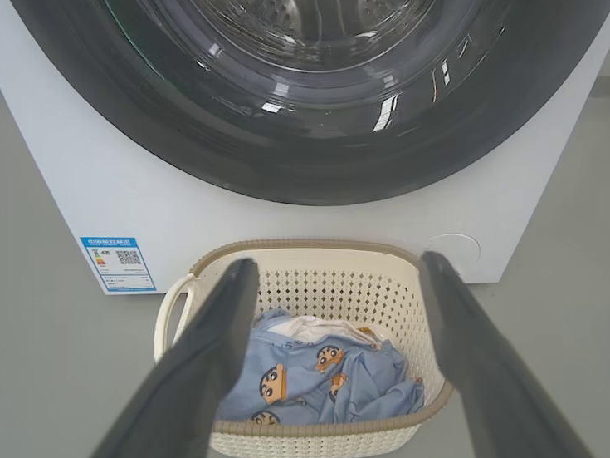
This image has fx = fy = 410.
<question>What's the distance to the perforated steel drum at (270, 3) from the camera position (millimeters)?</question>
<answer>The perforated steel drum at (270, 3) sits about 362 mm away.</answer>
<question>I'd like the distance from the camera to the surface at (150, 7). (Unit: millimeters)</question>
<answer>It's roughly 328 mm from the lens.</answer>
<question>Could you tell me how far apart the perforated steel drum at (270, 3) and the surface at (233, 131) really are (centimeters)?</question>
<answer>Somewhere around 12.1 cm.</answer>
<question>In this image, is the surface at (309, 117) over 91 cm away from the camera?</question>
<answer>Nope</answer>
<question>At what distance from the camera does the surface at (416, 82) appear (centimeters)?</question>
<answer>It's 37.4 cm away.</answer>
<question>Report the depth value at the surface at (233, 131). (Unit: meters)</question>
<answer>About 0.381 m from the camera.</answer>
